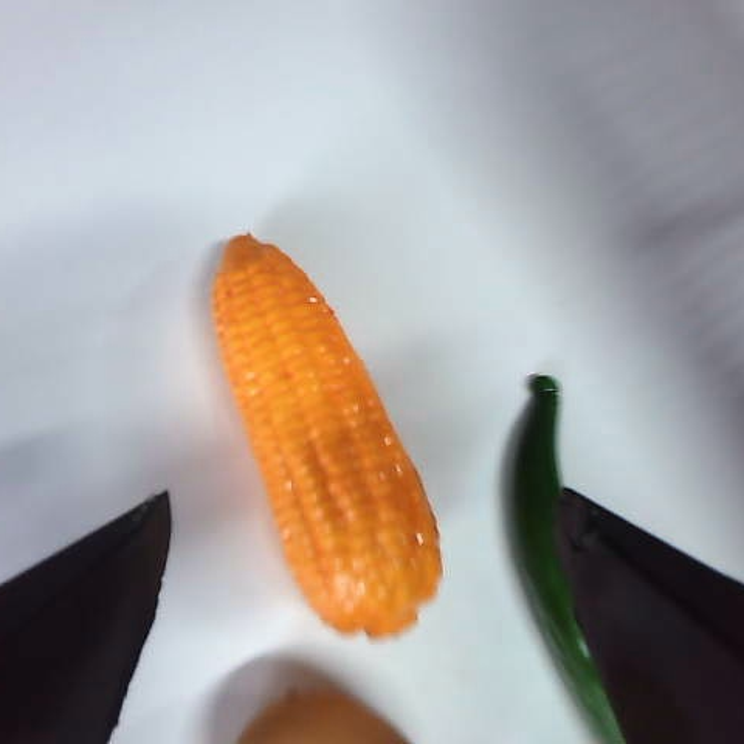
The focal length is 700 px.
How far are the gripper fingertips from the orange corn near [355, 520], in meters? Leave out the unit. 0.066
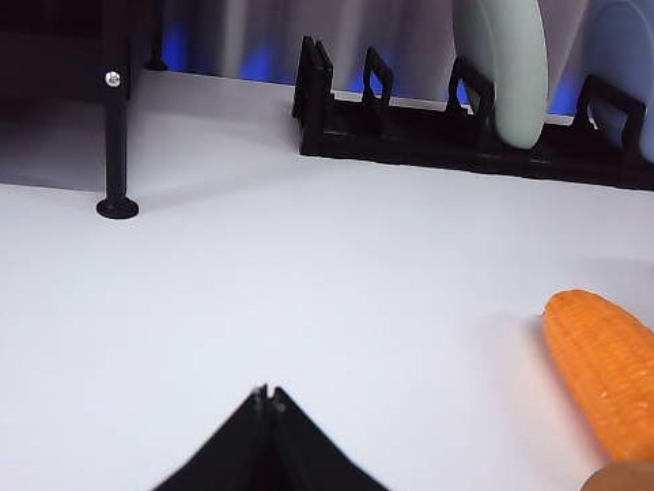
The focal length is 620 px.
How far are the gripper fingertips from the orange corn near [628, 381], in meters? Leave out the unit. 0.209
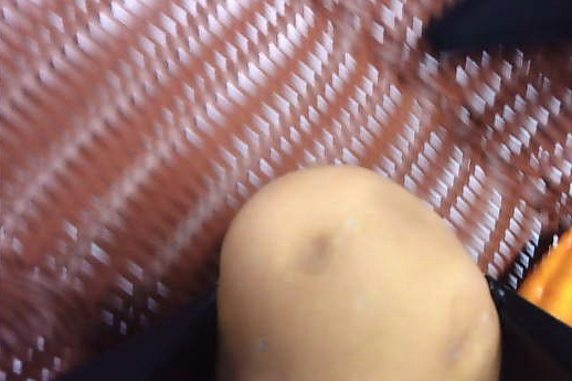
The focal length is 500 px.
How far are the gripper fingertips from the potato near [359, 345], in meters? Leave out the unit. 0.047
